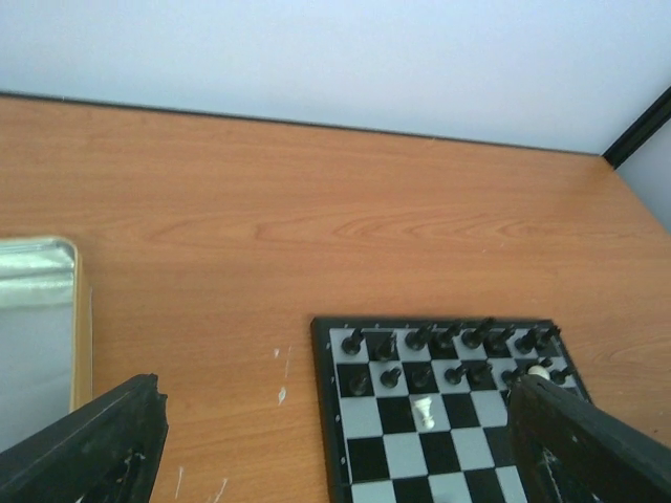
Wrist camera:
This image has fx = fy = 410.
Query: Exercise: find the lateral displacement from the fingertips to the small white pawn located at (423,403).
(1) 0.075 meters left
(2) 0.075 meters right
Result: 2
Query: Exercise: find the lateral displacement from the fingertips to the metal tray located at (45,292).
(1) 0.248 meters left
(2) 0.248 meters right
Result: 1
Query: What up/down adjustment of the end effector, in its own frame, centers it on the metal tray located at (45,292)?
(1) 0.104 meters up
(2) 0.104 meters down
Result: 2
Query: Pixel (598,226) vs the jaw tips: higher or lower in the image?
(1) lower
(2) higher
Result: 2
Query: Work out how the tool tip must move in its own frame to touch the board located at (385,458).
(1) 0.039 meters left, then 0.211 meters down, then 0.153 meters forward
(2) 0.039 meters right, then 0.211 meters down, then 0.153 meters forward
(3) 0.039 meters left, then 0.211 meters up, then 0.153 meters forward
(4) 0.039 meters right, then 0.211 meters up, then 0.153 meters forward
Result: 2
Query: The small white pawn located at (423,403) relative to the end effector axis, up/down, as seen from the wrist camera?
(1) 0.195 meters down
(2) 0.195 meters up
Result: 1
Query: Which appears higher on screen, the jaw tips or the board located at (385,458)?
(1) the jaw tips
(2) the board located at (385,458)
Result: 1
